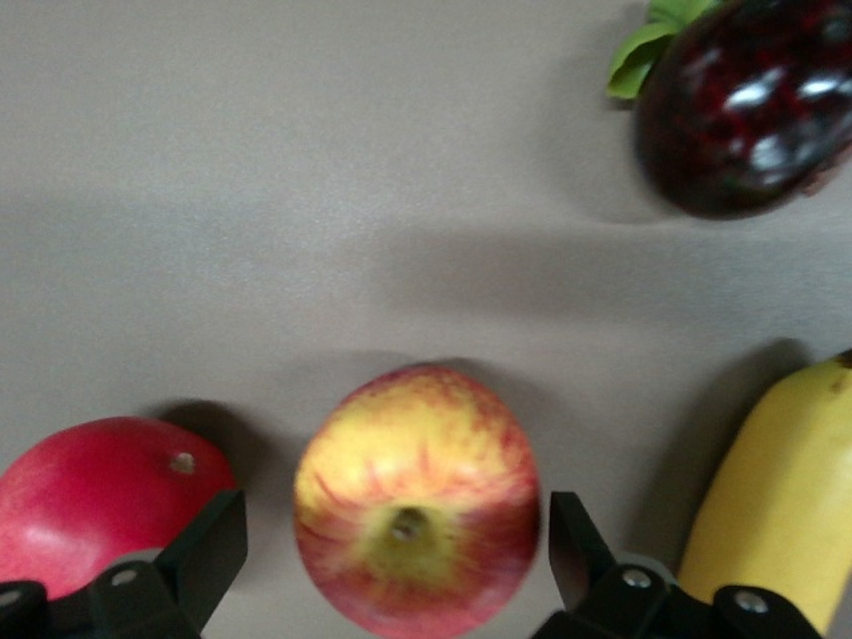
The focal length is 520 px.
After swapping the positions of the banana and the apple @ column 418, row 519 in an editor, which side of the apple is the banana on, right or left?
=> Left
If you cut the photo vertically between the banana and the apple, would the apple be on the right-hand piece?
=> No
